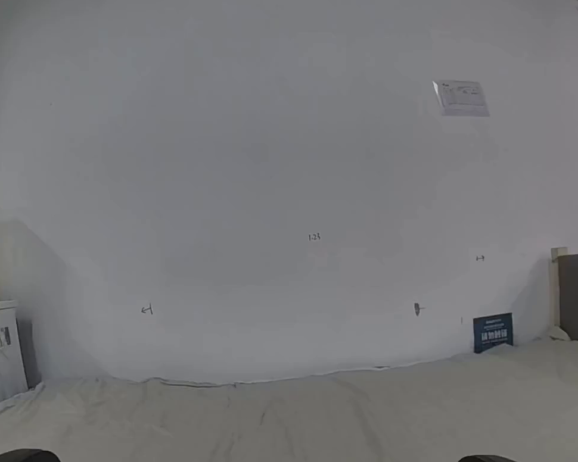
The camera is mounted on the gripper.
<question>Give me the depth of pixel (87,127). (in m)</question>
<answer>About 1.288 meters from the camera.</answer>
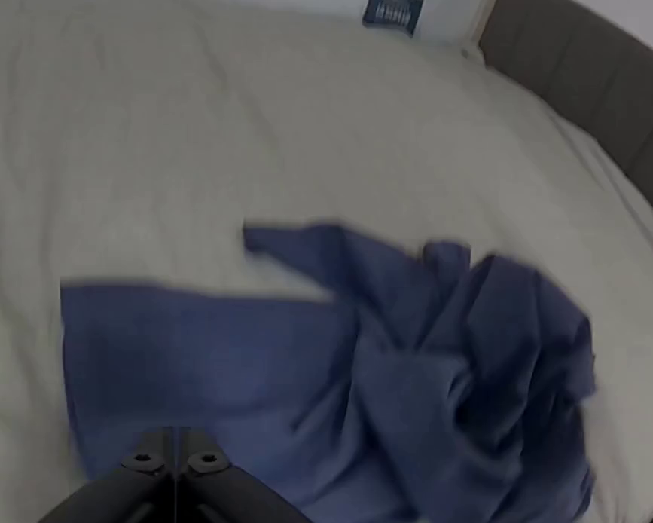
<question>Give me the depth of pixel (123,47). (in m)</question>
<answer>About 0.499 meters from the camera.</answer>
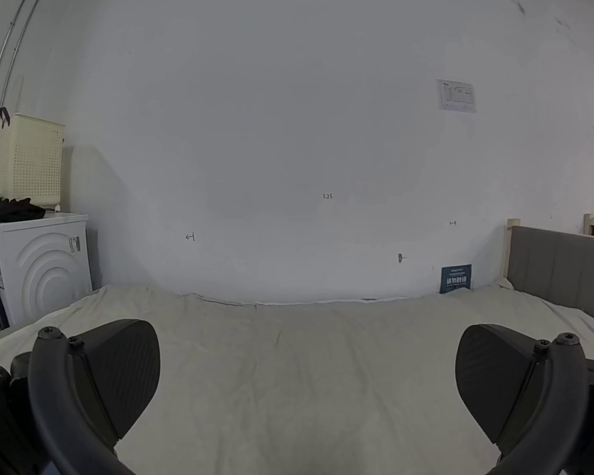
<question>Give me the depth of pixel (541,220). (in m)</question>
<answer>About 1.094 meters from the camera.</answer>
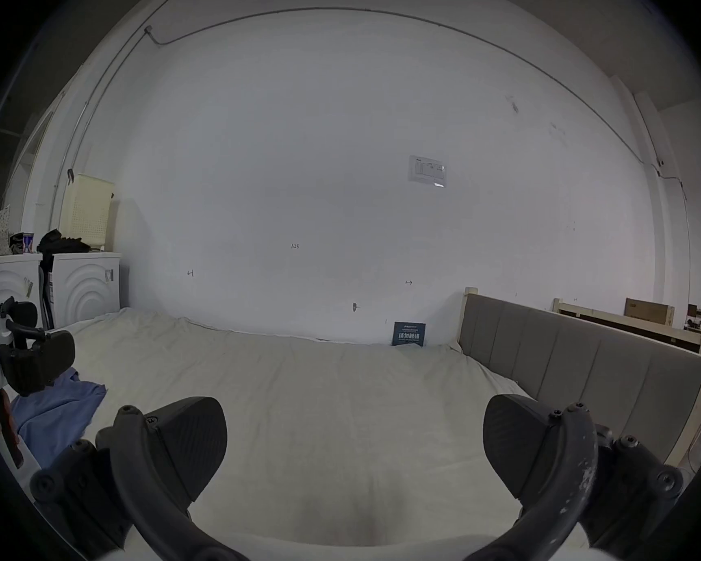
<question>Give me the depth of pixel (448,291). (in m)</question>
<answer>About 1.202 meters from the camera.</answer>
